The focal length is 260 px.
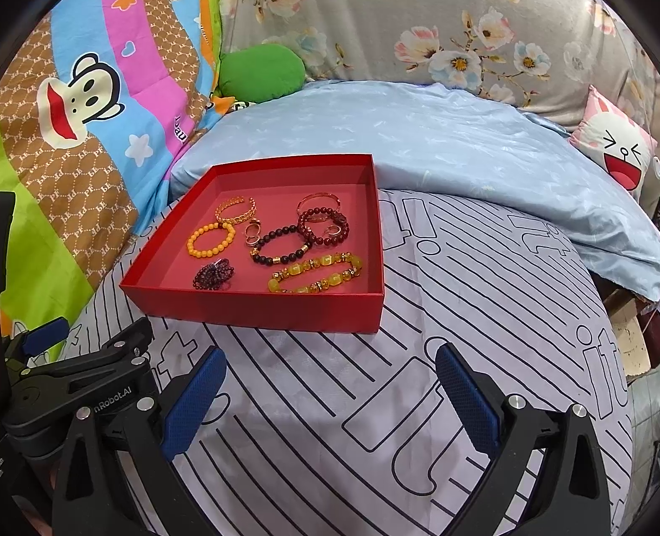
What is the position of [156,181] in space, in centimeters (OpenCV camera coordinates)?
(-31.3, -15.9, 37.4)

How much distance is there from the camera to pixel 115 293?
9.69 inches

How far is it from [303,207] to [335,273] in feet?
0.403

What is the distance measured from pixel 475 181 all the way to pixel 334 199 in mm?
202

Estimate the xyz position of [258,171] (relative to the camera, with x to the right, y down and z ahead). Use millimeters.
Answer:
(-105, -142, 352)

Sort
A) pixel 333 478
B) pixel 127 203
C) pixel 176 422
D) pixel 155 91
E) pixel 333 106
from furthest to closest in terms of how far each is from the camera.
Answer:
pixel 333 106 → pixel 155 91 → pixel 127 203 → pixel 333 478 → pixel 176 422

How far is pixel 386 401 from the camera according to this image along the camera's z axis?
159mm

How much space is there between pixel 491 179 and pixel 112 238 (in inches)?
22.46

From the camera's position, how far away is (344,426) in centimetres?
14.9

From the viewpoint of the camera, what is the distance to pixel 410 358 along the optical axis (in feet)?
0.588

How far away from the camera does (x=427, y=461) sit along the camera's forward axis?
0.125m

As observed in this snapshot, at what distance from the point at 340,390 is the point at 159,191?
1.484 feet

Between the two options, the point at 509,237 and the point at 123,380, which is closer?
the point at 123,380

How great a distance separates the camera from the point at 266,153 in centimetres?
37.7

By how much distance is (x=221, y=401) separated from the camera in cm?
16.3

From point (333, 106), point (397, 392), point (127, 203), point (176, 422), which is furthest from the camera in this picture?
point (333, 106)

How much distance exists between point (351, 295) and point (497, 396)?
0.108m

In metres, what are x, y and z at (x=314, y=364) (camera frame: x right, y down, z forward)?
(-0.012, 0.071, 0.183)

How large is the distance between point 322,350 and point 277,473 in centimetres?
9.9

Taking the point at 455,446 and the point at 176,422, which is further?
the point at 455,446

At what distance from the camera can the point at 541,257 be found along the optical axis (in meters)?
0.240

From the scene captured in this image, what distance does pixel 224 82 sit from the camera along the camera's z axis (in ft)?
2.233

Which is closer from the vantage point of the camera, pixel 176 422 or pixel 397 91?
pixel 176 422
